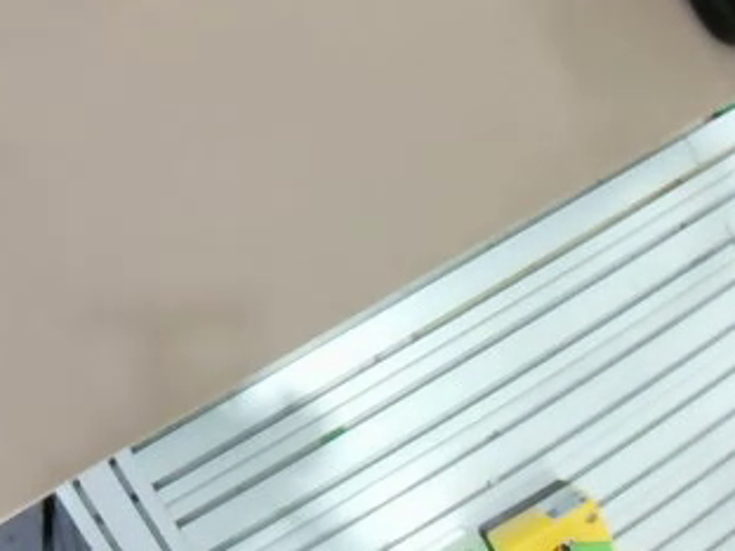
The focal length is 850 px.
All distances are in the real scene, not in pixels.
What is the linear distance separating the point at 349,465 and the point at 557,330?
17.7 cm

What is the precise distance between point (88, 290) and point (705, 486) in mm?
491

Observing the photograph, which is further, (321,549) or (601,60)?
(321,549)

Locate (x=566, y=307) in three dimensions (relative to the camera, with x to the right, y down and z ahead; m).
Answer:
(0.145, 0.022, 0.609)

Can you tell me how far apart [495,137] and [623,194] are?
0.202 meters

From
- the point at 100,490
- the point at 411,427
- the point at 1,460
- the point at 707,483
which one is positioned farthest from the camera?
the point at 707,483

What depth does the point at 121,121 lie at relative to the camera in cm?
41.9

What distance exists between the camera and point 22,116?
40.9 cm

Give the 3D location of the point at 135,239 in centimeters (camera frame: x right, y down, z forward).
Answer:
(-11.7, -1.9, 42.0)

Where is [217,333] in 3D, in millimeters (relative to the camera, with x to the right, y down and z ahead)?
(-76, 29, 428)

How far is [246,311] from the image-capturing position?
0.431 meters

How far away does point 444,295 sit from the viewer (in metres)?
0.593

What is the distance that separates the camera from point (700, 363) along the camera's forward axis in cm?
63.0

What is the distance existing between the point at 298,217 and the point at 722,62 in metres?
0.277

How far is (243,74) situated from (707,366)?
0.423 m

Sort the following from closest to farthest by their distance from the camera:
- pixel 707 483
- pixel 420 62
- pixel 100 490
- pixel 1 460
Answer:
1. pixel 1 460
2. pixel 420 62
3. pixel 100 490
4. pixel 707 483

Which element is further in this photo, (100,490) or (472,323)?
(472,323)

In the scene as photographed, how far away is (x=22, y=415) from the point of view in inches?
16.08

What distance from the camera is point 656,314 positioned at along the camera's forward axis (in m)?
0.623

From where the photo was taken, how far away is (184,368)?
425mm

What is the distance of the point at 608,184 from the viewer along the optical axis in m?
0.615

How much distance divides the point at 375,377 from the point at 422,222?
0.169 m
